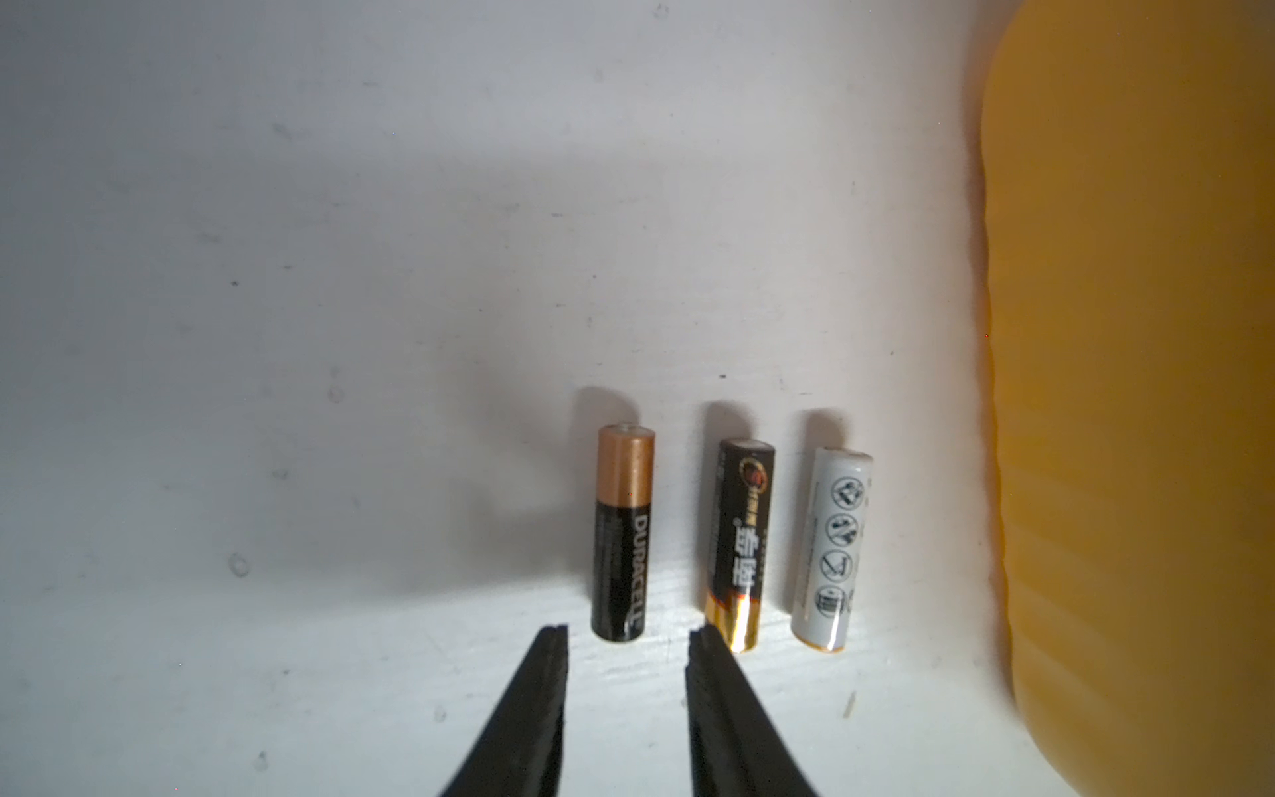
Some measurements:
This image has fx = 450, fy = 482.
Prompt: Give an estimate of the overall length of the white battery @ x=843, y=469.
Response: 49 millimetres.

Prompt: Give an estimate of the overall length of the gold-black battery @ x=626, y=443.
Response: 49 millimetres.

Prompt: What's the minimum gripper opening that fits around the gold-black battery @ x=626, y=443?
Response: 13 millimetres.

